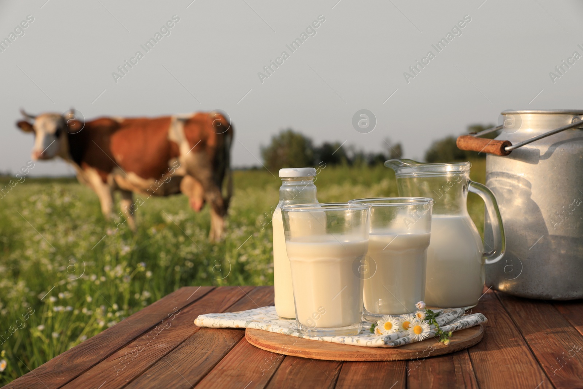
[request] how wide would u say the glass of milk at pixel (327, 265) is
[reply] about 7.4 centimetres
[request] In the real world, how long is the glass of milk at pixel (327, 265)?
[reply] about 13.9 centimetres
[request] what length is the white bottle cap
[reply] about 4.0 centimetres
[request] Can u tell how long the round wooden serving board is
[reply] about 23.8 centimetres
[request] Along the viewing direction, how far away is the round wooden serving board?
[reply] about 78.2 centimetres
